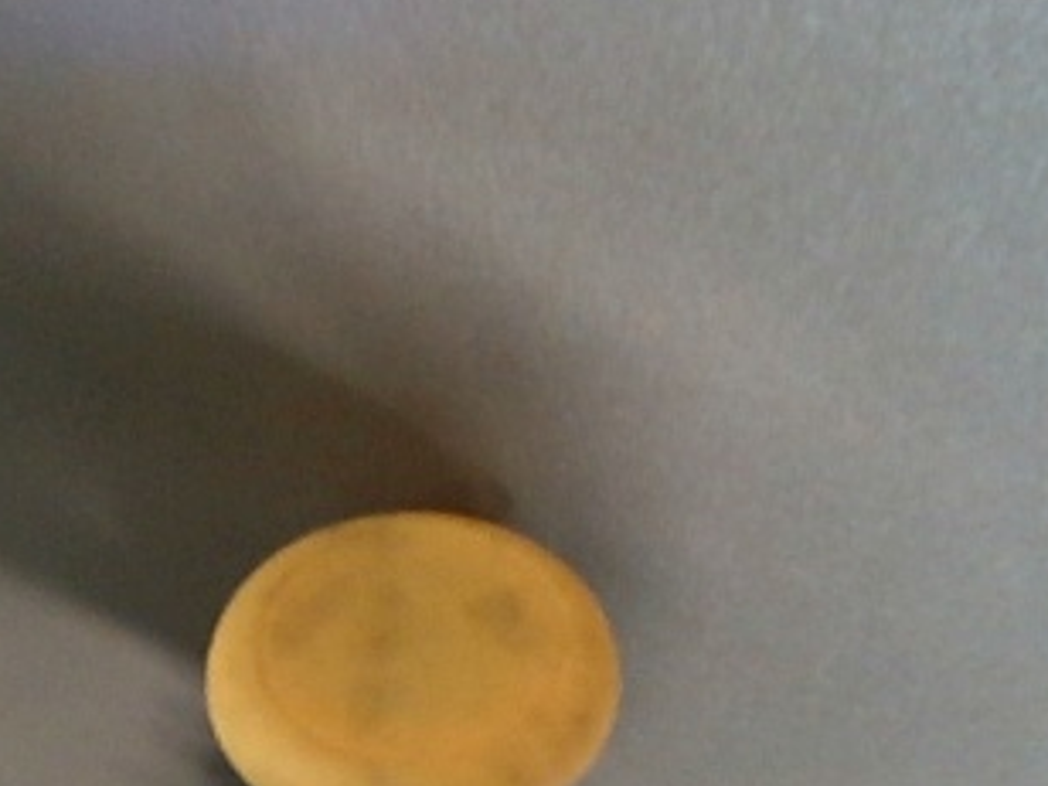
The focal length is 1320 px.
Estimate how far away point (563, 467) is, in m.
0.133
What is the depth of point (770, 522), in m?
0.137
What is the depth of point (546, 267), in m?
0.118
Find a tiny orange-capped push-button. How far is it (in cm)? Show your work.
Location: (413, 668)
Edge pixels: (209, 677), (617, 677)
Apparent size = 617 - 209 = 408 px
Actual size ≈ 3.7 cm
Distance from the camera = focal length × actual size / apparent size = 1320 × 3.7 / 408 = 12.0 cm
